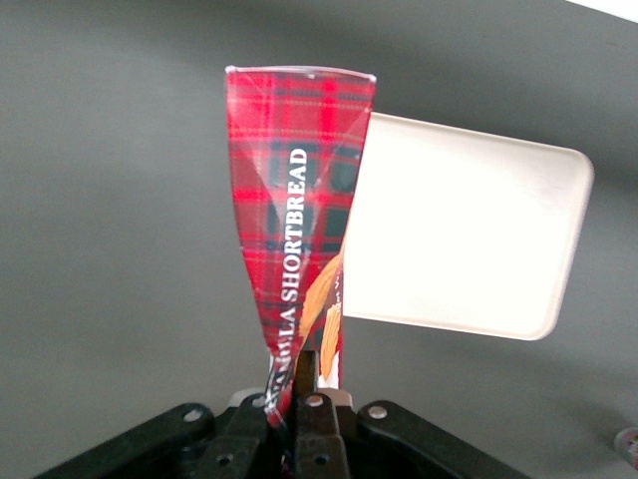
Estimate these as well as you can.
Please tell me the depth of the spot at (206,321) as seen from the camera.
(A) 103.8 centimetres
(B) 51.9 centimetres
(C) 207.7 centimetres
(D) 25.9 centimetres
B
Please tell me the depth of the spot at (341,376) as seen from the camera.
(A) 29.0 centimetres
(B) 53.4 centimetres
B
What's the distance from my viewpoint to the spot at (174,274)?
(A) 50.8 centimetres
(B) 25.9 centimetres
A
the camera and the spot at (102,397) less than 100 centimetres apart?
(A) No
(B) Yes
B
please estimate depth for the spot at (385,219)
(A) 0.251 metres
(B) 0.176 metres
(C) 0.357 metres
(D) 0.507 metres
D
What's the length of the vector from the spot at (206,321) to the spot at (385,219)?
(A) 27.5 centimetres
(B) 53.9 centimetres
A
